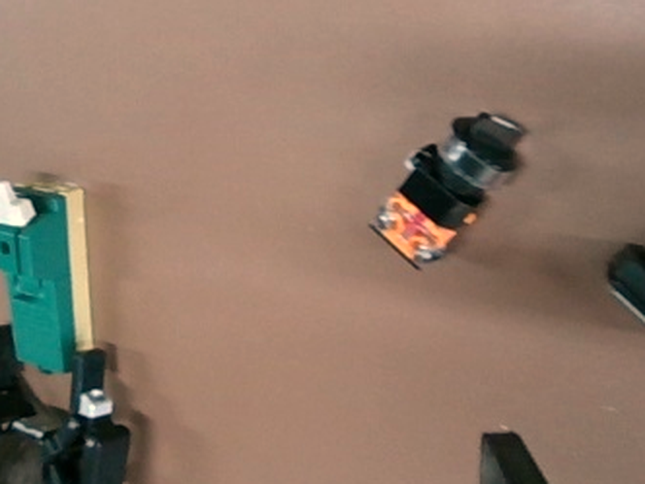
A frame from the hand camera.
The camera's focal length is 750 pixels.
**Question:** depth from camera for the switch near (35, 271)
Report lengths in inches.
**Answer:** Its depth is about 17.9 inches.

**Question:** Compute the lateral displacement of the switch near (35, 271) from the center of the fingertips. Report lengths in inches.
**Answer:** Probably 6.0 inches left.

